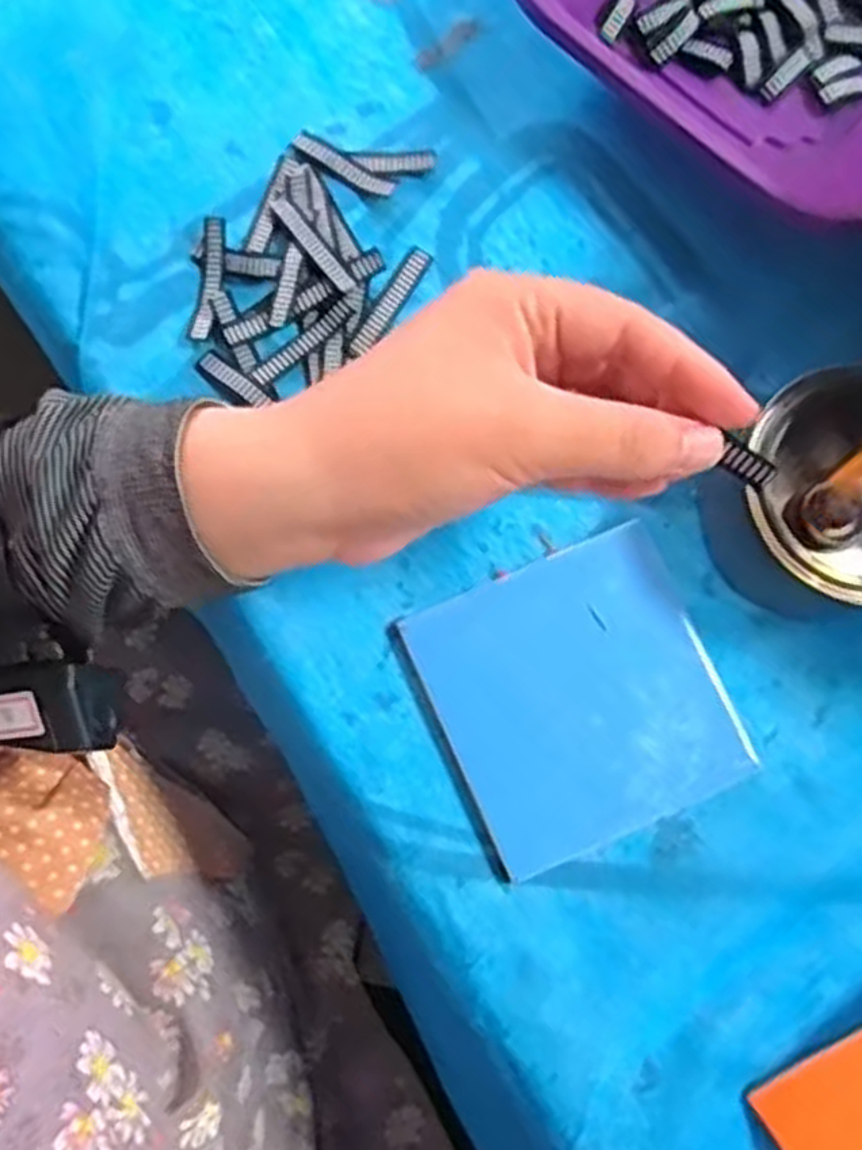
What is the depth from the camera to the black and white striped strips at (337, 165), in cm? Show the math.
Opposite edges: (294, 138), (391, 194)
Real size across the line of sight ≈ 4.5 cm
Size in the image = √((391 - 294)² + (194 - 138)²) = 112 px
Focal length ≈ 980 px
Distance = focal length · real size / size in the image = 980 · 4.5 / 112 = 39.4 cm
